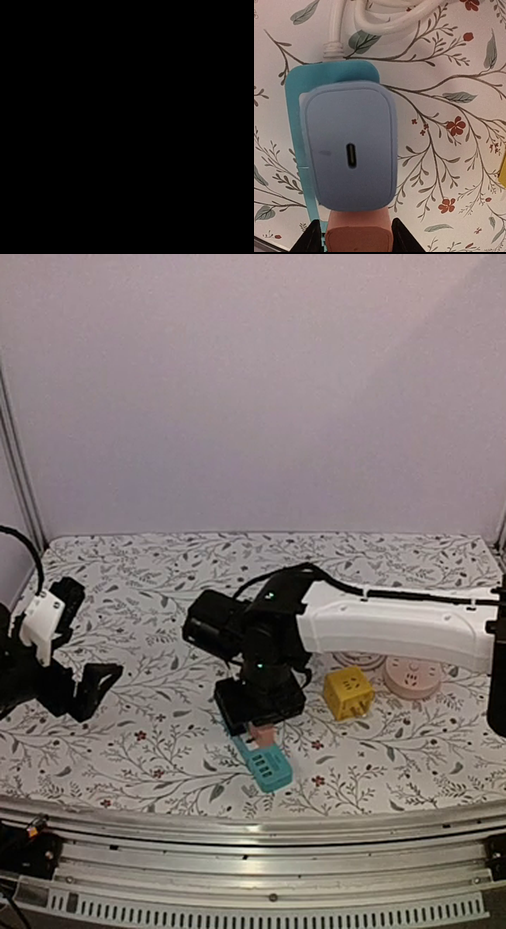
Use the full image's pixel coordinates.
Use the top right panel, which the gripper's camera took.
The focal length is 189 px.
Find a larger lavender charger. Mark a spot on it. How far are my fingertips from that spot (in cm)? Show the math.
Where the fingertips would meet: at (355, 227), depth ≈ 9.3 cm
Larger lavender charger: at (348, 154), depth ≈ 5.5 cm
Ahead = object depth - fingertip depth = 5.5 - 9.3 = -3.8 cm
Right of the fingertips ≈ -0.3 cm
Down from the fingertips ≈ -4.6 cm
Total distance = sqrt(ahead^2 + right^2 + down^2) = sqrt((-3.8)^2 + (-0.3)^2 + (-4.6)^2) = 6.0 cm
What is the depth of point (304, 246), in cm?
6.7
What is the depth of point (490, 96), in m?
0.116
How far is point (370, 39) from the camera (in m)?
0.110
